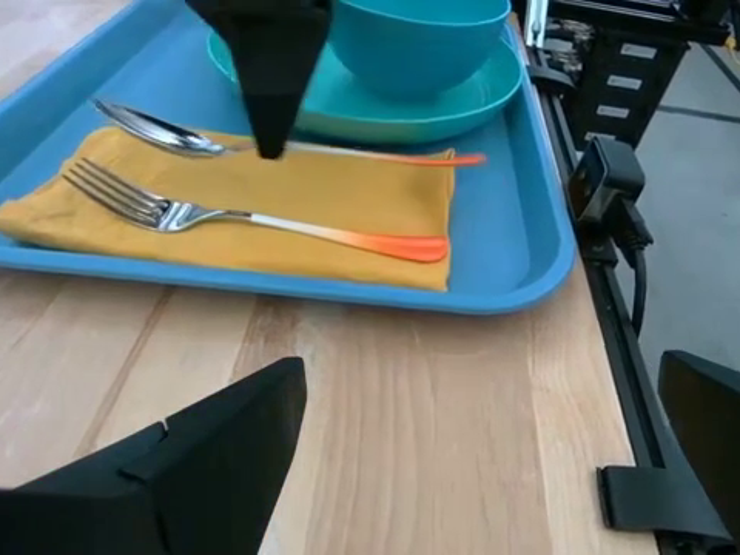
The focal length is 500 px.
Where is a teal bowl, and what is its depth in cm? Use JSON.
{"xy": [413, 45], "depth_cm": 35.0}
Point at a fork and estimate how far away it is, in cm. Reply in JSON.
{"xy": [162, 215], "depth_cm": 27.8}
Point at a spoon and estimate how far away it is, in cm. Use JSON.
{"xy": [198, 145], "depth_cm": 26.7}
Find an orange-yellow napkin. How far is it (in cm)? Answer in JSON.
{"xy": [352, 193], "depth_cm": 31.6}
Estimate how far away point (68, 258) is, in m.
0.240
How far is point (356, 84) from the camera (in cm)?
42.5
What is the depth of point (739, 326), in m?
1.612
